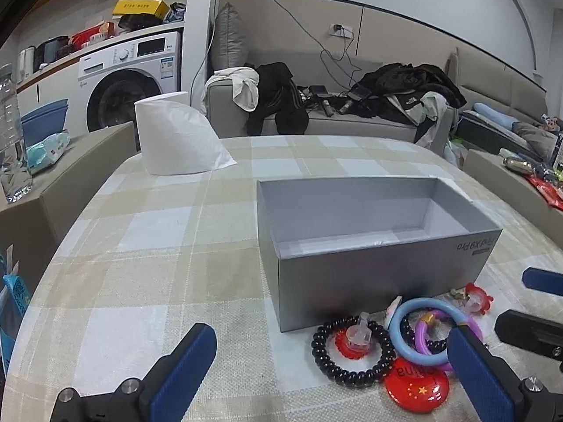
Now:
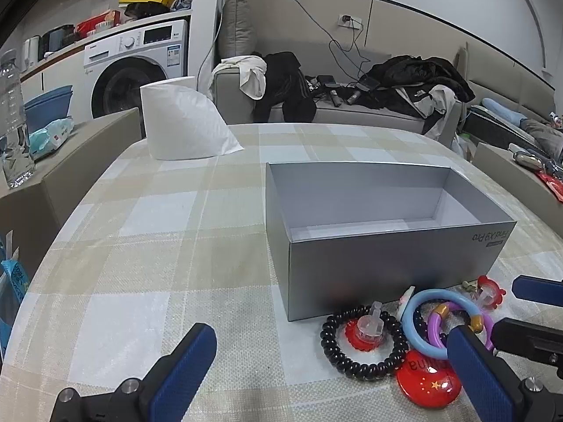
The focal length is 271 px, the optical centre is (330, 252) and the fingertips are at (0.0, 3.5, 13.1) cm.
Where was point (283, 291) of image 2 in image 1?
[275, 304]
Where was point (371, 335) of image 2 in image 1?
[359, 344]
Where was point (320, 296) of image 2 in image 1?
[310, 308]
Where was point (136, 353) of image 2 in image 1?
[137, 364]
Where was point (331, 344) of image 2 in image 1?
[321, 353]
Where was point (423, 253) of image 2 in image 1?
[410, 263]
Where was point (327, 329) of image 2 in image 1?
[318, 339]
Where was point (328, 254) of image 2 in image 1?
[317, 268]
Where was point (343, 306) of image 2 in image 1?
[333, 317]
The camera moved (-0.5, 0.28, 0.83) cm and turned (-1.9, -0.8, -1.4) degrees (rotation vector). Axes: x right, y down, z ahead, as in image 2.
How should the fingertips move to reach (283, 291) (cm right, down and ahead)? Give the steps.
Match in image 1: (275, 304)
Lens distortion: small
With the camera's turn undone = (275, 304) rotated by (1.9, 0.8, 1.4) degrees = (278, 293)
Parallax in x = 278 - 283 = -5 px, too small to triangulate
Estimated depth ≈ 16.4 cm
Right of the camera = (x - centre x) · depth / focal length = (283 - 330) · 16.4 / 271 = -2.8 cm
Down from the camera = (y - centre y) · depth / focal length = (291 - 252) · 16.4 / 271 = 2.4 cm
From the fingertips = (right, down, depth) - fingertips = (-2.8, 2.4, 16.4) - (0.0, 3.5, 13.1) = (-2.8, -1.1, 3.3) cm
If I closed now, would that point be between the fingertips? no
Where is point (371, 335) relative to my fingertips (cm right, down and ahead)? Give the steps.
Match in image 1: (359, 344)
Lens distortion: small
With the camera's turn undone = (359, 344) rotated by (1.9, 0.8, 1.4) degrees = (360, 335)
Parallax in x = 360 - 371 = -11 px
Pixels from centre = 360 - 330 = 30 px
Depth = (focal length · move right - pixels from centre · move ahead) / parallax = (271 · (-0.5) - 30 · 0.83) / (-11) = (-135.5 - 24.9) / (-11) = -160.4 / (-11) = 14.6 cm
Right of the camera ≈ 2.3 cm
Down from the camera ≈ 4.6 cm
From the fingertips = (right, down, depth) - fingertips = (2.3, 4.6, 14.6) - (0.0, 3.5, 13.1) = (2.3, 1.1, 1.5) cm
If I closed now, would that point be between the fingertips? maybe
